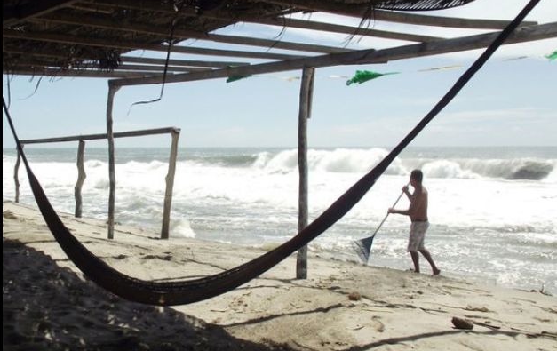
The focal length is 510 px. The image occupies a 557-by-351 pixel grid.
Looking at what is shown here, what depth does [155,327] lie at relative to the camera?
9.64ft

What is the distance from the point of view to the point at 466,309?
12.3ft

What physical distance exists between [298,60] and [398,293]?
2.09 meters

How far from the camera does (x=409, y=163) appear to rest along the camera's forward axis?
25.0 m

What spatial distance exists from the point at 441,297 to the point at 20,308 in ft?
9.95

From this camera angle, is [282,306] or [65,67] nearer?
[282,306]

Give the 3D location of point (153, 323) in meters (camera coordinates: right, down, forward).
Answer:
(-0.74, 0.87, 3.01)

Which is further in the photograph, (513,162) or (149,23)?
(513,162)

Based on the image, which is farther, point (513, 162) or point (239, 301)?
point (513, 162)

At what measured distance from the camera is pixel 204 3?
2834 mm

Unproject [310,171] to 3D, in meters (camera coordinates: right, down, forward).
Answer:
(1.68, -0.23, 26.48)

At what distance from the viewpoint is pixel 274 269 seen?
15.9ft

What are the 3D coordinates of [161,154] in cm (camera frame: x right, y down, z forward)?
(-1094, -200, 4764)

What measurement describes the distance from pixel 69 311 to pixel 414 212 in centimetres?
363

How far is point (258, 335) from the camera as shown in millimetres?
2942

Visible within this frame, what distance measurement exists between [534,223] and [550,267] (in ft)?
14.0

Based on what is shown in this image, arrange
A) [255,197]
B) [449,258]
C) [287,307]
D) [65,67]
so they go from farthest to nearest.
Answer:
1. [255,197]
2. [449,258]
3. [65,67]
4. [287,307]

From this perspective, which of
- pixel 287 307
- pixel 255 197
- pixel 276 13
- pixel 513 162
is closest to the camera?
pixel 276 13

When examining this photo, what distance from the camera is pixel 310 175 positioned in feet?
81.3

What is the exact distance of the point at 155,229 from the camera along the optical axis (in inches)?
331

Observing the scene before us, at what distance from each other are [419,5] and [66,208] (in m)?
12.1

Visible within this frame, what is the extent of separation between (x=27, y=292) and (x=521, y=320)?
3357 mm

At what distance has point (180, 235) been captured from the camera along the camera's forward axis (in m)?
8.59
